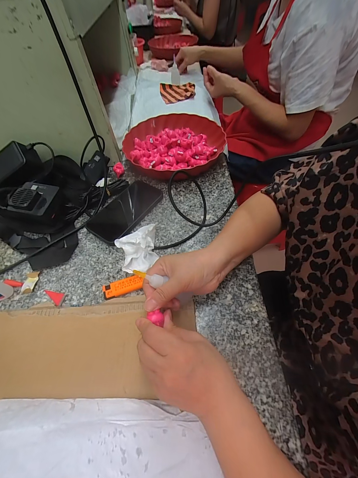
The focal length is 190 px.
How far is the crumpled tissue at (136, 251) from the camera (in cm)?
33.5
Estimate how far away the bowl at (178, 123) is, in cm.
49.4
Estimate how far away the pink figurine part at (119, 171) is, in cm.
47.1
